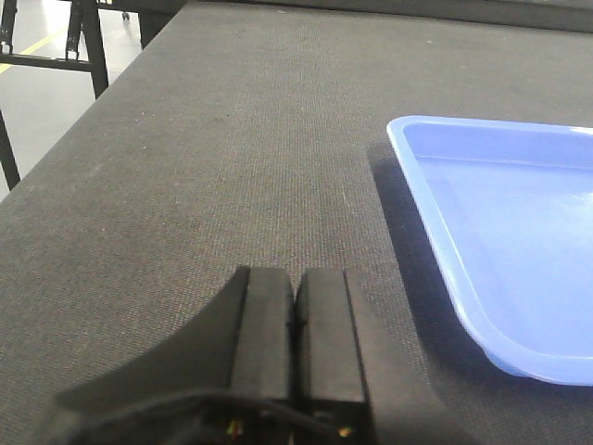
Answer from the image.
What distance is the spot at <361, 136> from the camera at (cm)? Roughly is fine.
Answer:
It's roughly 46 cm from the lens.
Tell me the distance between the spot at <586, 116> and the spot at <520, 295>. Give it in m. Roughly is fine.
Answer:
Somewhere around 0.36 m.
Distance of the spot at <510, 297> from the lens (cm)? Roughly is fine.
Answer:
The camera is 29 cm from the spot at <510, 297>.
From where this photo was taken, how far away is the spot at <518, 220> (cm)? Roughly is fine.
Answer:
Somewhere near 36 cm.
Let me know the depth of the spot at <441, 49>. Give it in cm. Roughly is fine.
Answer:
Roughly 72 cm from the viewpoint.
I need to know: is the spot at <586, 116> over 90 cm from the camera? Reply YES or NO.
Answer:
NO
